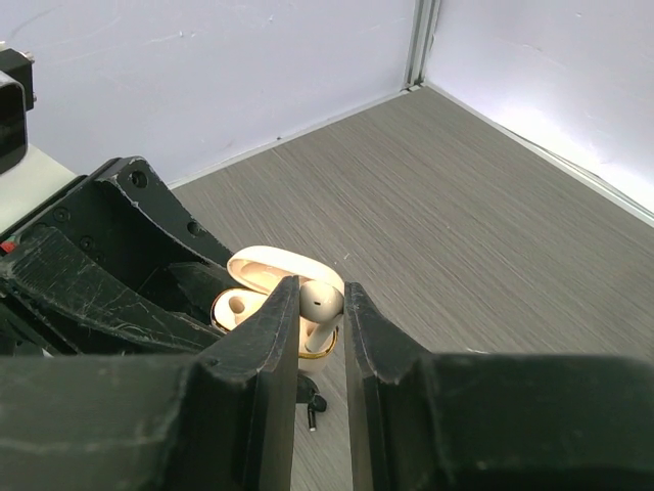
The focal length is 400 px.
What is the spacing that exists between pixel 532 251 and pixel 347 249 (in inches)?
9.25

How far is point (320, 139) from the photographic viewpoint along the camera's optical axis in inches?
25.58

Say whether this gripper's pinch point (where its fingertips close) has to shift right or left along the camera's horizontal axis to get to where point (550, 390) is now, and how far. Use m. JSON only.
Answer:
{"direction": "right", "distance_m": 0.021}

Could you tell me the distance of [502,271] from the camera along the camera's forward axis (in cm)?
48.5

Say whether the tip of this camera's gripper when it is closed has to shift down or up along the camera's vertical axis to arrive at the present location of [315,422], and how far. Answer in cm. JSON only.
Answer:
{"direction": "down", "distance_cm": 14.9}

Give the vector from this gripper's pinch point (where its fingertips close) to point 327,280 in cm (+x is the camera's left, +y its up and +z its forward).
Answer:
(-0.2, 0.3, 1.4)

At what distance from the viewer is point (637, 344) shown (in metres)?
0.425

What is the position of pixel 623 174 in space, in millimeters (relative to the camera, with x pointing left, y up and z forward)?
(-434, 104, 581)

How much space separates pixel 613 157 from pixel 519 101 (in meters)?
0.173

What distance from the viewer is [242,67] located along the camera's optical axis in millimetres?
596

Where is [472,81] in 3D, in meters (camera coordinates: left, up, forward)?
(-0.265, 0.301, 0.731)

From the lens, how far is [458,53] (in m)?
0.730

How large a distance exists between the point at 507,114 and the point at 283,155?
1.326 feet

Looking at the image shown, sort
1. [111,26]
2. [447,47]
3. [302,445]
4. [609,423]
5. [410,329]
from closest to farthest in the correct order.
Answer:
[609,423]
[302,445]
[410,329]
[111,26]
[447,47]

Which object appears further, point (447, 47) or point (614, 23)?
point (447, 47)

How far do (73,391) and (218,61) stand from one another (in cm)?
61.9

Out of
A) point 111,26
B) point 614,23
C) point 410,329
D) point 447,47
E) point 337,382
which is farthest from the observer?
point 447,47

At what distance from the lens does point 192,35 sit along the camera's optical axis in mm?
527

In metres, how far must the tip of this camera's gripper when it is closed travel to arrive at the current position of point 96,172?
0.109

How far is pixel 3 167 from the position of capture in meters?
0.150

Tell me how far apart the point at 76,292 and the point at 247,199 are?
0.430 m

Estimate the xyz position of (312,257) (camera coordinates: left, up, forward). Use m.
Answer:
(0.020, -0.015, 0.498)

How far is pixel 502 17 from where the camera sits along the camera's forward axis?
0.631 m

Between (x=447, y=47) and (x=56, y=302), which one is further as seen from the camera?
(x=447, y=47)

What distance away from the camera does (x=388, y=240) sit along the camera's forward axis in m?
0.516

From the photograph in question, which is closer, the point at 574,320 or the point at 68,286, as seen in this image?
the point at 68,286
